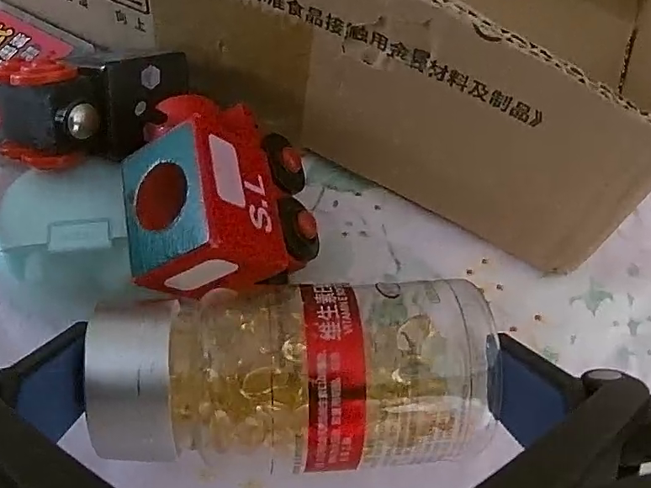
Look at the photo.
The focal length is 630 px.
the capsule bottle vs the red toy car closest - the capsule bottle
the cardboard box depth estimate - 151 millimetres
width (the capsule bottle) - 40 millimetres
